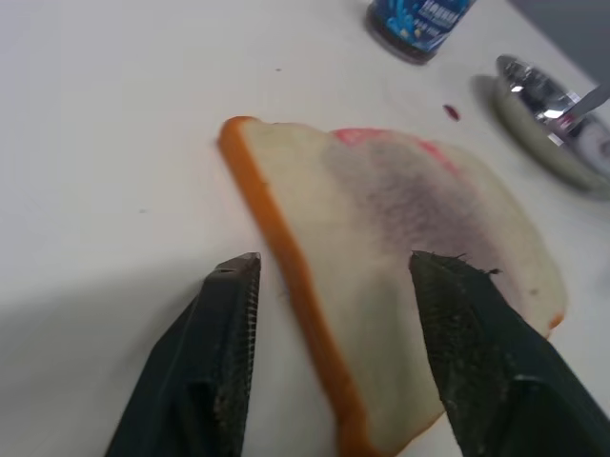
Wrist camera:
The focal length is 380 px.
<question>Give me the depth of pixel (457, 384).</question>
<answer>Looks like 7.6 cm.</answer>
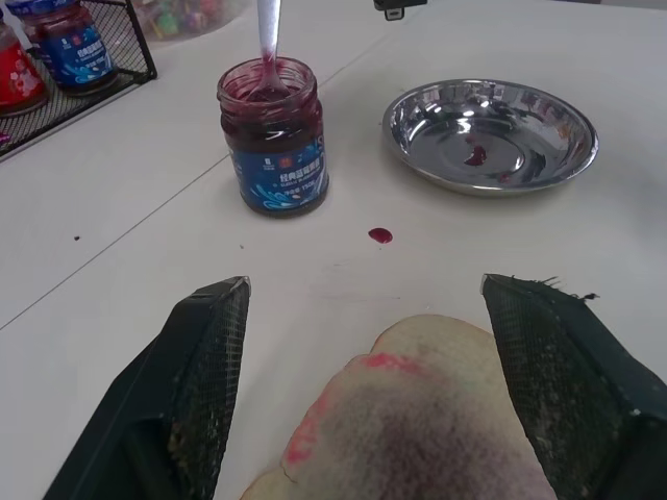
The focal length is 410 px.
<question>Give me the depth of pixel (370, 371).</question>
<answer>Looks like 17.6 cm.</answer>
